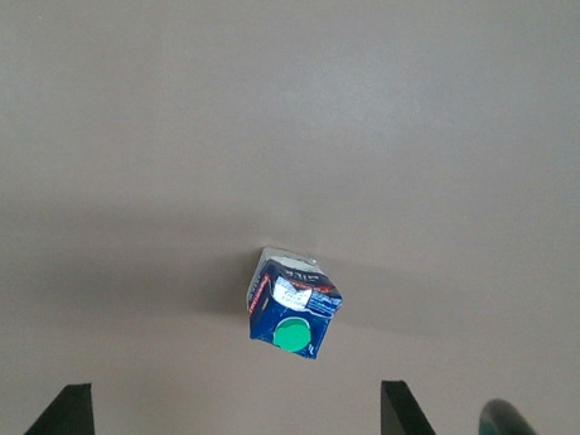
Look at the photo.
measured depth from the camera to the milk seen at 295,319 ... 44.8 centimeters
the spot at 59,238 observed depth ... 62.6 centimeters
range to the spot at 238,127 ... 61.6 centimeters
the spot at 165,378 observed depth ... 65.9 centimeters
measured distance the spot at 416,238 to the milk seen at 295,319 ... 26.2 centimeters
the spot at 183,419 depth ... 66.8 centimeters
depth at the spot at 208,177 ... 62.3 centimeters
